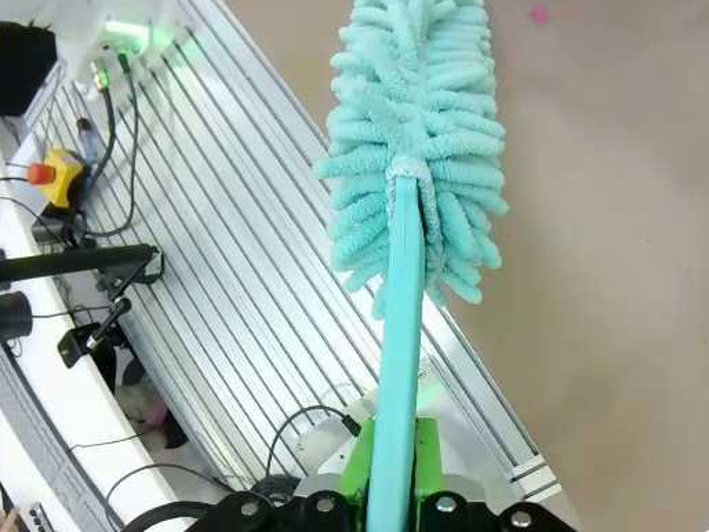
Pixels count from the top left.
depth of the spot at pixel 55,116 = 74.3 centimeters
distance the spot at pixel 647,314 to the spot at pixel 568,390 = 9.4 centimeters
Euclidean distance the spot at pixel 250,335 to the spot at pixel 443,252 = 54.1 centimeters
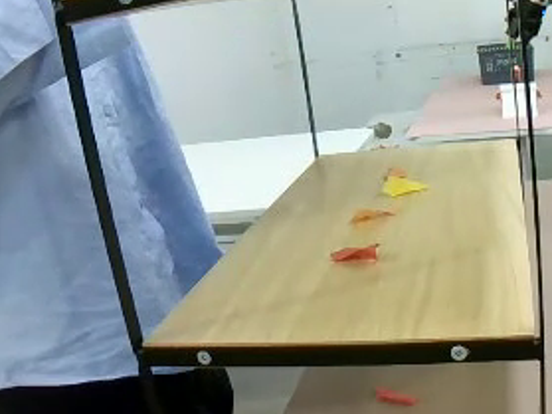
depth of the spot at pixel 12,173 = 51.3 centimeters
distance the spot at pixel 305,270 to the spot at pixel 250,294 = 4.1 centimeters
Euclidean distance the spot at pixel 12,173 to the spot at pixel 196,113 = 217.4 centimeters
